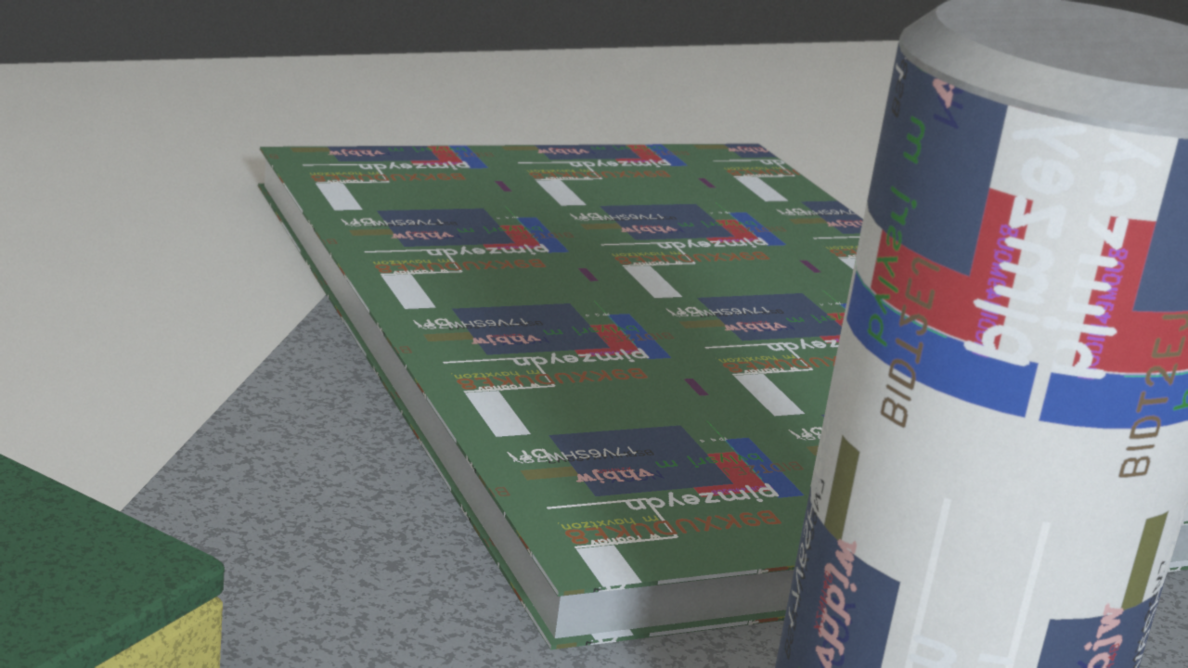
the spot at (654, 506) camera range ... 356 mm
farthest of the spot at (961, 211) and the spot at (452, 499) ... the spot at (452, 499)
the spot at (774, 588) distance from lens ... 345 mm
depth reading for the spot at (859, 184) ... 607 mm
